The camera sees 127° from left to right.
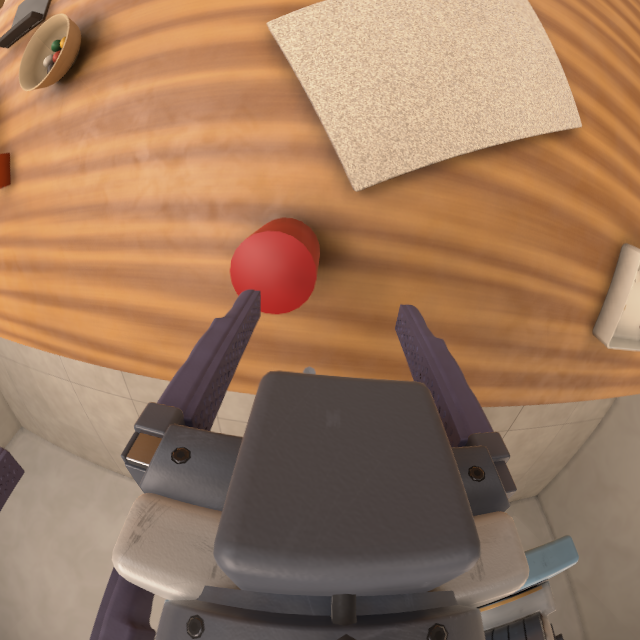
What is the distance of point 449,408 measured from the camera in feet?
0.29

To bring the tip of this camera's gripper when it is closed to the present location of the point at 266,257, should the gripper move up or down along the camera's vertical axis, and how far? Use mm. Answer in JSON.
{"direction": "up", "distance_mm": 41}

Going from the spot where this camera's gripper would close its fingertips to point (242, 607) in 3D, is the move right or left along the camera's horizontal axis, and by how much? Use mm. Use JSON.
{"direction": "left", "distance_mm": 16}

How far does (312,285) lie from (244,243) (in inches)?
2.45

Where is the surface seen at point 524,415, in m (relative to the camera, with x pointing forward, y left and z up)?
(1.447, -1.295, -0.605)

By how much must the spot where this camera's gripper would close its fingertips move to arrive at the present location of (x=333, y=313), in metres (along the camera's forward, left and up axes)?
(0.158, -0.010, 0.001)

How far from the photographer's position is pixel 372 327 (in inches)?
13.10

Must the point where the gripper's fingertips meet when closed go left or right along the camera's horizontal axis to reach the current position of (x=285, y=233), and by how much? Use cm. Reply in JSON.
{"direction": "left", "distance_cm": 3.1}

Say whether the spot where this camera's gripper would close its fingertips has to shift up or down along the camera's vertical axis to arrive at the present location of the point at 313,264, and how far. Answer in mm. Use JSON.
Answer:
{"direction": "up", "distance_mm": 36}

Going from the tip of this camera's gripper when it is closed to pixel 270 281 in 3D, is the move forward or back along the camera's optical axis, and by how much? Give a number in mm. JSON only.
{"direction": "forward", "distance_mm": 52}

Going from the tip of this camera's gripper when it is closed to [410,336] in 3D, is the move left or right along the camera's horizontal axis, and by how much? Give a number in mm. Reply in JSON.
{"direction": "right", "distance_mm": 40}

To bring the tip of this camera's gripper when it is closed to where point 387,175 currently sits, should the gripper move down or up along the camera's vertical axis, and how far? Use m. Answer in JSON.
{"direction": "up", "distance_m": 0.126}

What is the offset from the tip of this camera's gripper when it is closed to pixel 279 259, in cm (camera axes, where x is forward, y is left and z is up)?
(4.3, 3.6, 3.9)

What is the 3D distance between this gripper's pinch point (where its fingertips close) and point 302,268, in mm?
61

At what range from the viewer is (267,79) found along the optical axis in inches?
8.26

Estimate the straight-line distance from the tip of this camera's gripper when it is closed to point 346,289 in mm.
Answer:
148

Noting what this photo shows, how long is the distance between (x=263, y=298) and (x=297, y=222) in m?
0.09

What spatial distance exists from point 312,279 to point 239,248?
6.2 centimetres

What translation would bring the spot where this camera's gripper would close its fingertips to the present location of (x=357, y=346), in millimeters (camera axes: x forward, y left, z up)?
(177, -40, -38)

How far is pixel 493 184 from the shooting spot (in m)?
0.25
